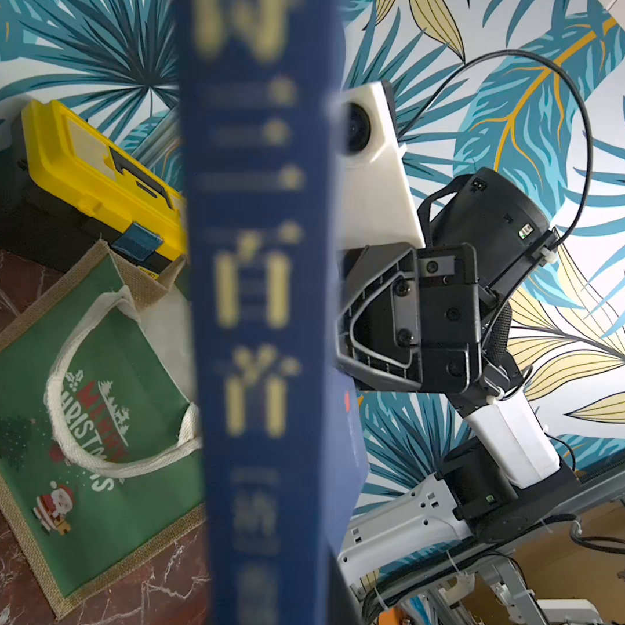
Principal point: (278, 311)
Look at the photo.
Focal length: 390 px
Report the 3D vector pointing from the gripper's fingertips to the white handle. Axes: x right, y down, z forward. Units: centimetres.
(-12.3, 7.5, 24.6)

